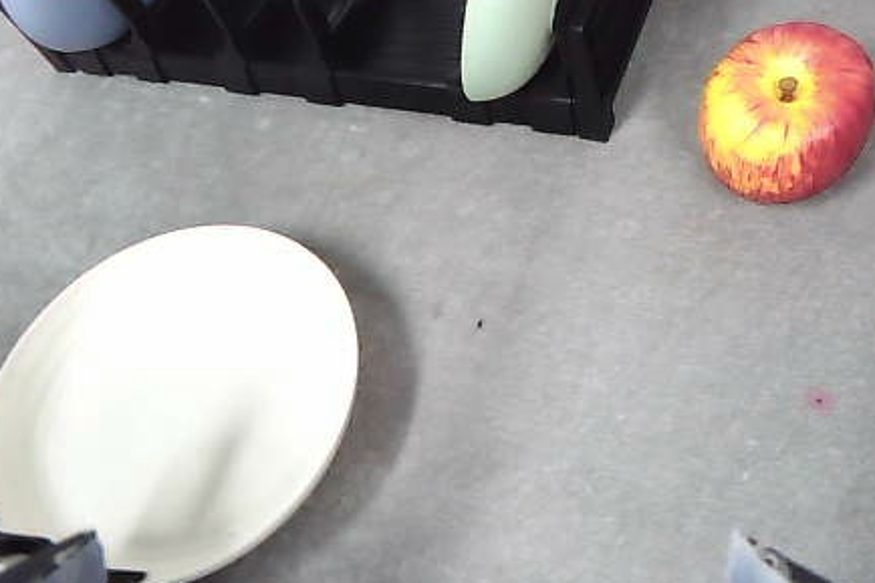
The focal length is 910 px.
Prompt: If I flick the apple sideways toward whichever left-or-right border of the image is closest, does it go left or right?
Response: right

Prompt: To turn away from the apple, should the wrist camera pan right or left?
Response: left

